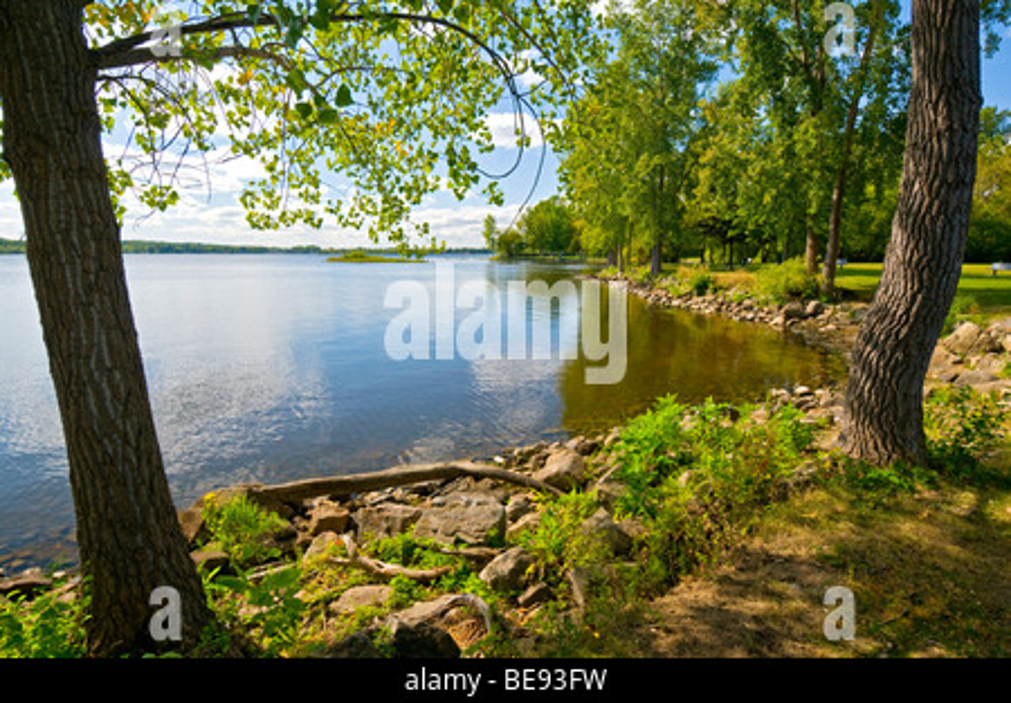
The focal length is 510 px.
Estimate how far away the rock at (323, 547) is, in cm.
530.5
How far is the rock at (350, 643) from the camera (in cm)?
284.4
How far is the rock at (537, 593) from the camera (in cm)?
379.1
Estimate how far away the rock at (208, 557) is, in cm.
486.7
